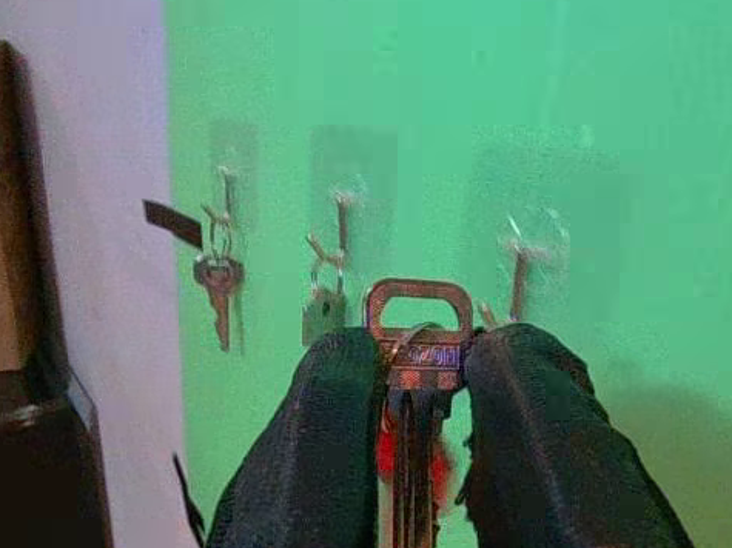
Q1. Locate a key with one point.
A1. (413,461)

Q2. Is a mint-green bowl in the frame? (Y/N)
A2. N

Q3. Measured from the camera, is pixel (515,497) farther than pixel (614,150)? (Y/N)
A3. N

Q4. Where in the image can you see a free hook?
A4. (520,259)

